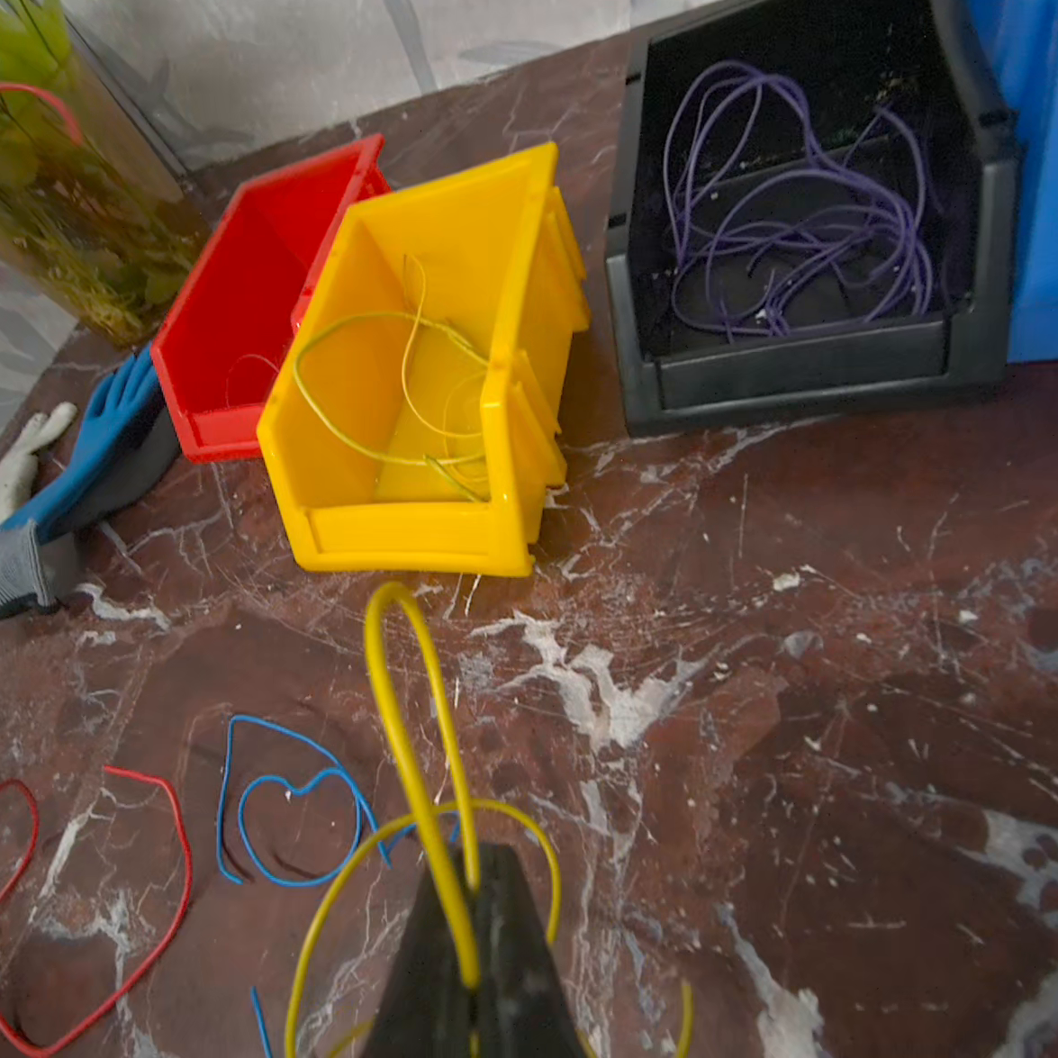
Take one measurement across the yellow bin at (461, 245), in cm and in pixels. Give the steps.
Real size ≈ 18.3 cm
Edges: (418, 569), (429, 184)
Size in pixels = sqrt((429 - 418)^2 + (569 - 184)^2) = 385 px
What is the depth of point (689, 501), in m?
0.26
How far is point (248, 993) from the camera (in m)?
0.24
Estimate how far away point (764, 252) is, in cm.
29.5
